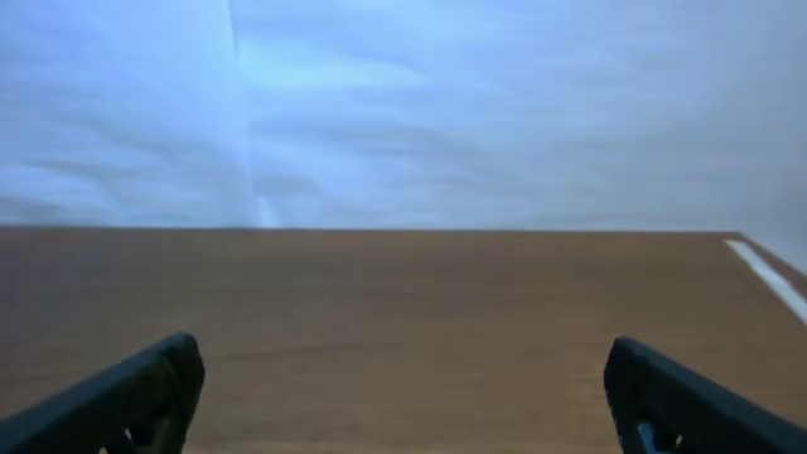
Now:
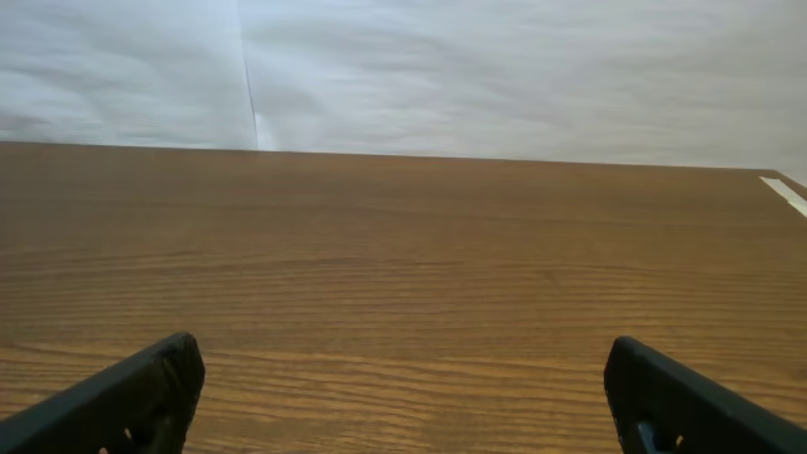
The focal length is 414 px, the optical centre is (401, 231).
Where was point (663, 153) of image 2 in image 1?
[637, 219]
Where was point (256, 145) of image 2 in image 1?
[258, 223]
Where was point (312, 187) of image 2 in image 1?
[311, 266]
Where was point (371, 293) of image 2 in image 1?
[372, 378]
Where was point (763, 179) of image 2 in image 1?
[728, 242]
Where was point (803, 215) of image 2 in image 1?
[766, 278]
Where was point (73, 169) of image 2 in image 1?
[83, 254]
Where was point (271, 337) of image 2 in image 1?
[281, 429]
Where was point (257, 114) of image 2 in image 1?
[259, 195]
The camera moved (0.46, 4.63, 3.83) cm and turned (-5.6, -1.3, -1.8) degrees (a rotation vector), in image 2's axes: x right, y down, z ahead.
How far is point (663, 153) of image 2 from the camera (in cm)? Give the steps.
Same point in image 1: (637, 219)
Lens distortion: small
Corrected for the turn = (637, 219) rotated by (5.6, 1.3, 1.8) degrees = (652, 186)
Parallax in y = 186 - 153 = 33 px
Pixels from centre = 186 - 231 = -45 px
Depth = (focal length * move down - pixels from centre * move ahead) / parallax = (414 * 4.63 - (-45) * 3.83) / 33 = (1916.82 - (-172.35)) / 33 = 2089.17 / 33 = 63.3 cm
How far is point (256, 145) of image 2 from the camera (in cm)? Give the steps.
Same point in image 1: (258, 223)
Lens distortion: small
Corrected for the turn = (258, 223) rotated by (5.6, 1.3, 1.8) degrees = (268, 178)
Parallax in y = 178 - 145 = 33 px
Pixels from centre = 178 - 231 = -53 px
Depth = (focal length * move down - pixels from centre * move ahead) / parallax = (414 * 4.63 - (-53) * 3.83) / 33 = (1916.82 - (-202.99)) / 33 = 2119.81 / 33 = 64.2 cm
